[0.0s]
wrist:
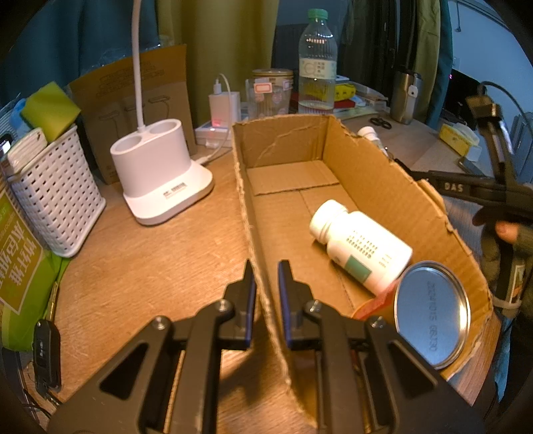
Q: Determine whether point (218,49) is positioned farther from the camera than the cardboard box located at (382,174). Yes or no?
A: Yes
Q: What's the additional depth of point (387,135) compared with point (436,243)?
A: ~25.9 cm
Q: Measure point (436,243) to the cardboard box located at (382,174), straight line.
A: ~7.9 cm
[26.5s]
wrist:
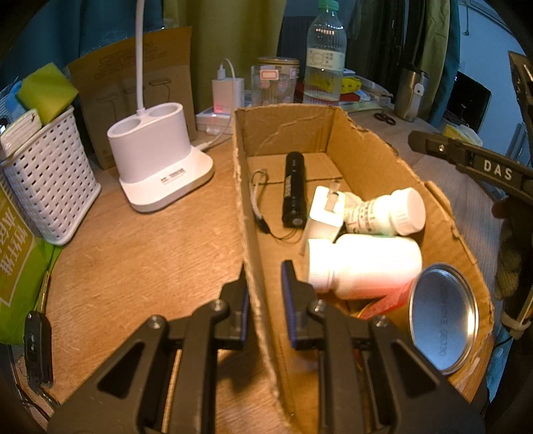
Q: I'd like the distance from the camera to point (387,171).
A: ~14.9 cm
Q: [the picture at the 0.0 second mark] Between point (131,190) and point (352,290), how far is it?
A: ~24.0 cm
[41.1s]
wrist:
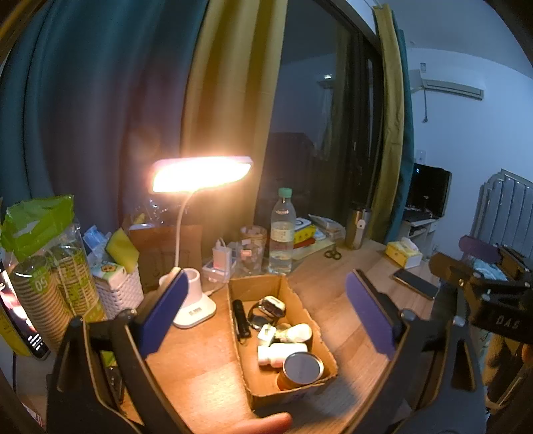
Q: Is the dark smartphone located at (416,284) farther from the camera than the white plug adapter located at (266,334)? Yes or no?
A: Yes
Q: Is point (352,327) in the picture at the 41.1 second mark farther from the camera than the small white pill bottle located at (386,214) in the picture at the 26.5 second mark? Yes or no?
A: Yes
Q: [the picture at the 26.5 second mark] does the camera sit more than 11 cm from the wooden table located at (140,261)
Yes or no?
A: Yes
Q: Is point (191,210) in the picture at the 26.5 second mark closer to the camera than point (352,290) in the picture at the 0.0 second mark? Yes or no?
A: No
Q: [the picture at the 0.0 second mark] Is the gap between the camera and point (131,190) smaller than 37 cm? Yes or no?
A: Yes
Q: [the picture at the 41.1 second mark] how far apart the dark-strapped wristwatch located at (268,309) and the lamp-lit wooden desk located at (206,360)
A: ~14.4 cm
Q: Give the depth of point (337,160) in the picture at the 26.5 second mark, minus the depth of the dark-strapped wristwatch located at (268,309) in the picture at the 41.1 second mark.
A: -10.6 cm
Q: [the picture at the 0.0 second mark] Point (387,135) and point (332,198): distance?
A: ~29.3 cm
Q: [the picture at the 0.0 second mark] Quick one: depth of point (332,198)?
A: ~21.2 cm
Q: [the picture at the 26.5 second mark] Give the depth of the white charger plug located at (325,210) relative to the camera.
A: ~12.7 cm
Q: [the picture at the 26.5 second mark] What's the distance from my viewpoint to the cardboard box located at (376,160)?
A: ~16.1 cm
